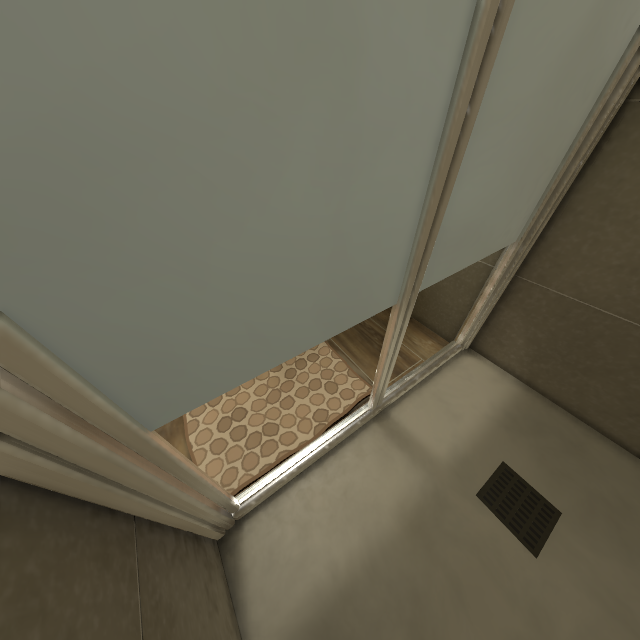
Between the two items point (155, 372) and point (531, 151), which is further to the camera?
point (531, 151)

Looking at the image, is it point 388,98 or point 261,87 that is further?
point 388,98

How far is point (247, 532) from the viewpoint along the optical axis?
20.46 inches

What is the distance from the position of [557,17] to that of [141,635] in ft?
2.563

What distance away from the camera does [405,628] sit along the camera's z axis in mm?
421

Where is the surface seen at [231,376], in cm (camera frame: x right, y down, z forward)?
(-10.8, 6.9, 28.5)

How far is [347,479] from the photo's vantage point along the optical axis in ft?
1.936

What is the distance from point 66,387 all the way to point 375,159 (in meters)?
0.327

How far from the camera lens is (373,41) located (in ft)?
0.565

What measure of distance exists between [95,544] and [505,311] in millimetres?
992

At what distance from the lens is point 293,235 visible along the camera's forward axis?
225mm

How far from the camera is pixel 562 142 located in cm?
43.8

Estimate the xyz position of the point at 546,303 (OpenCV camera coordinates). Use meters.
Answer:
(0.631, -0.046, 0.649)

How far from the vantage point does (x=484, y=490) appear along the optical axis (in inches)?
22.35

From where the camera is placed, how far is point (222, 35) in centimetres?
13.0

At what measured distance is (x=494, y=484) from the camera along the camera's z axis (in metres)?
0.576

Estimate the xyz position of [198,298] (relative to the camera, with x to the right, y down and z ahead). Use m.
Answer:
(-0.108, -0.019, 0.206)

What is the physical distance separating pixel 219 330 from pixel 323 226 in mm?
150

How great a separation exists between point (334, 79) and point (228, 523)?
2.398 ft

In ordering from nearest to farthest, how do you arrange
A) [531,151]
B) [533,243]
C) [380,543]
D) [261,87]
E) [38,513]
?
[261,87], [38,513], [531,151], [380,543], [533,243]

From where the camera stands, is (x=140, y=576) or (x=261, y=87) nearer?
(x=261, y=87)

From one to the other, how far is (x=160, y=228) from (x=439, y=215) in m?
0.333

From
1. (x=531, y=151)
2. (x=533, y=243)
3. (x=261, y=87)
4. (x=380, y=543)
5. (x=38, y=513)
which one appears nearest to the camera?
(x=261, y=87)
